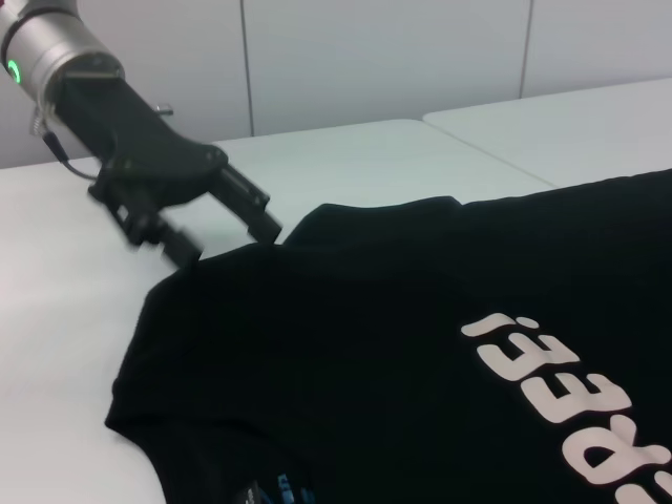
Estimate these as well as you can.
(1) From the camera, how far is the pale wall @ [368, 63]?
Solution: around 34 inches
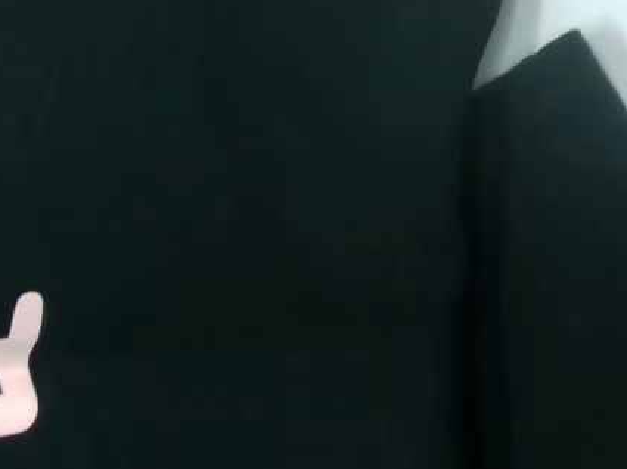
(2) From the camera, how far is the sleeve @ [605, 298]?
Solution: around 8 inches
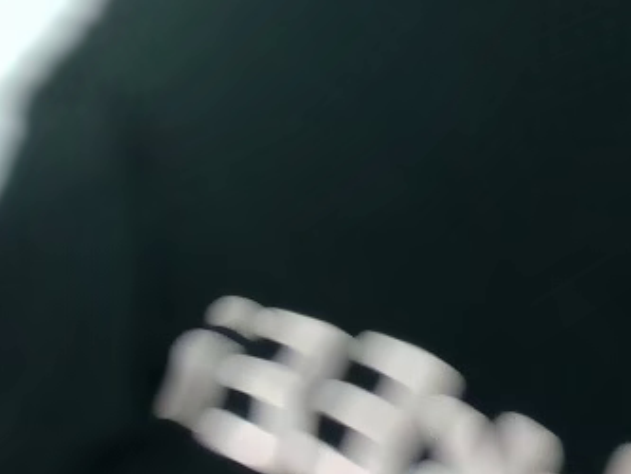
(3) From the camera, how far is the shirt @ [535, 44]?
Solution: around 15 inches
